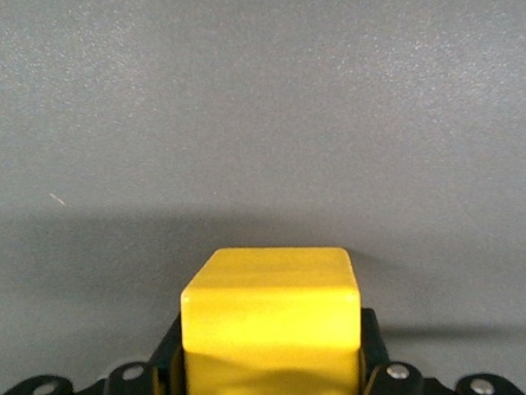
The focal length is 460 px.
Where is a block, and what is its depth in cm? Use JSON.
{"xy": [267, 317], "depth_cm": 12.1}
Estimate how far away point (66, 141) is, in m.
0.17
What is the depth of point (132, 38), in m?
0.17
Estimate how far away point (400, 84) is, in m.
0.17
